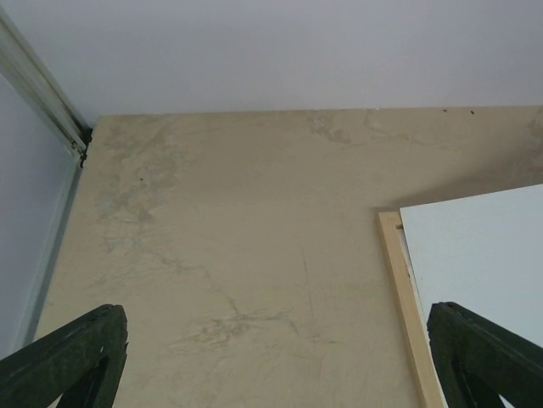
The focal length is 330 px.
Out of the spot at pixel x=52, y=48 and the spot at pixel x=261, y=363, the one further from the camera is the spot at pixel x=52, y=48.
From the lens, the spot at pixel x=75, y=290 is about 34 cm away.
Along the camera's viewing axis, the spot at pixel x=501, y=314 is 33 cm out.
